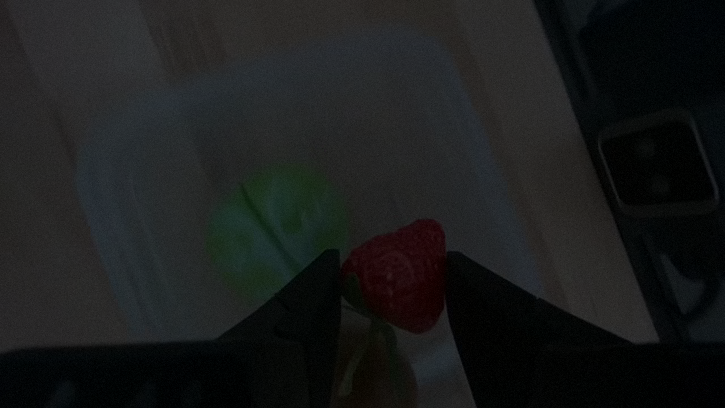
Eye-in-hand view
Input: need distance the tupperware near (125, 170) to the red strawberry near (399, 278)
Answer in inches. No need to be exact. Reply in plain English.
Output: Straight line: 5 inches.
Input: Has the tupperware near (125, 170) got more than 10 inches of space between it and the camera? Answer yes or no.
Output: no
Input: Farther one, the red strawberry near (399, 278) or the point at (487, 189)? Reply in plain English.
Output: The point at (487, 189), by depth.
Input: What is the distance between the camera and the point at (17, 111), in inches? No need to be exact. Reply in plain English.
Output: That's 6 inches.
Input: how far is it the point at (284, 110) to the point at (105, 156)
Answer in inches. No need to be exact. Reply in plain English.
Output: That's roughly 3 inches.
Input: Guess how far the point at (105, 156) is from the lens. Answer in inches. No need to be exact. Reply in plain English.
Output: Somewhere near 6 inches.
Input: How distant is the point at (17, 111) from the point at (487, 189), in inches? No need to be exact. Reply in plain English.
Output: That's roughly 8 inches.
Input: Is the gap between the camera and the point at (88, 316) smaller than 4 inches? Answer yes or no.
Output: no
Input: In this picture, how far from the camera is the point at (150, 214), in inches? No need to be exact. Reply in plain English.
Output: About 6 inches from the camera.
